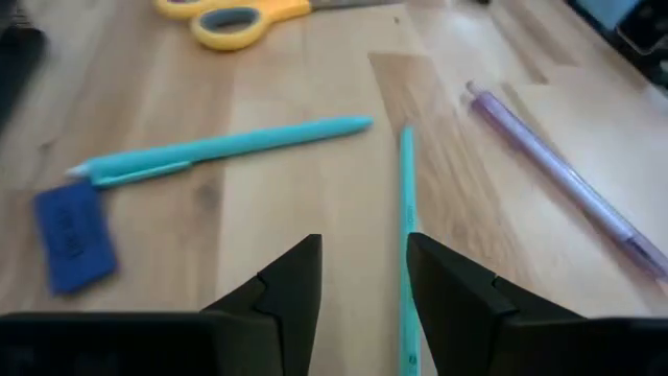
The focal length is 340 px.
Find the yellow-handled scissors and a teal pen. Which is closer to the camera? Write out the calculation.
Yellow-handled scissors: at (212, 15), depth ≈ 21.8 cm
Teal pen: at (112, 170), depth ≈ 14.1 cm
Comparison: 14.1 < 21.8
Closer to the camera: teal pen
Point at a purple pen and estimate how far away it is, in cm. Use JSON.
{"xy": [637, 245], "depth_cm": 15.7}
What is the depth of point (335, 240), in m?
0.143
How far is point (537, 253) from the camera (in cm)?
15.2
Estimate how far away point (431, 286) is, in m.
0.086
